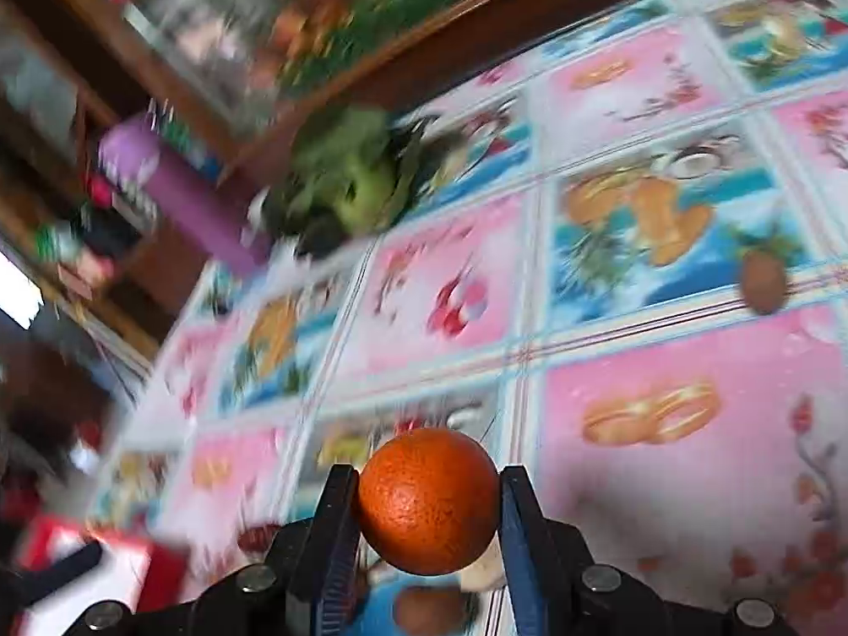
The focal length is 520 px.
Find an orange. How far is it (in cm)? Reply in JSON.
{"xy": [432, 484], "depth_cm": 10.3}
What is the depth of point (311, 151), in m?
0.369
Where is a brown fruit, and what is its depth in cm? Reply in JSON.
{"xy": [422, 610], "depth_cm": 16.2}
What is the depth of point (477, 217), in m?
0.333
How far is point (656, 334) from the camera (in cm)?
19.8
